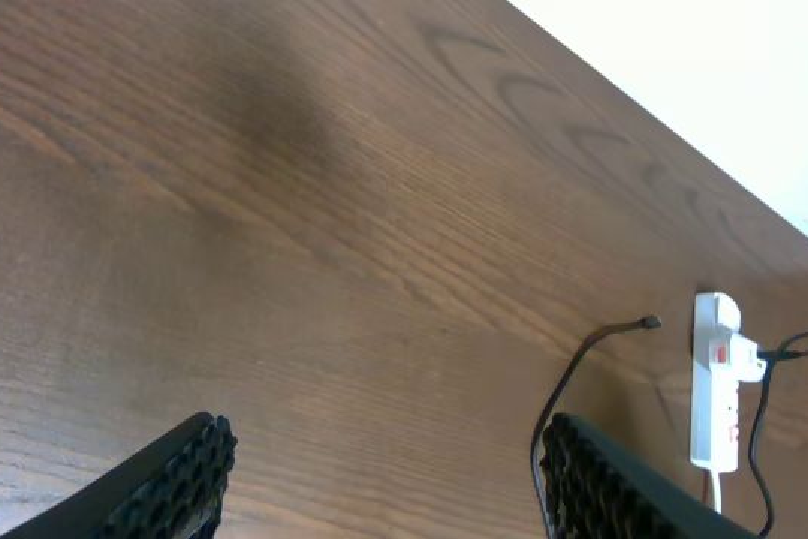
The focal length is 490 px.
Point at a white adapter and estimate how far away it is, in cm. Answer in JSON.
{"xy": [726, 364], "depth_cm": 53.0}
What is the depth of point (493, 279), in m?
0.44
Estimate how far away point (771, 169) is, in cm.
66.8
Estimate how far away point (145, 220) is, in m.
0.31
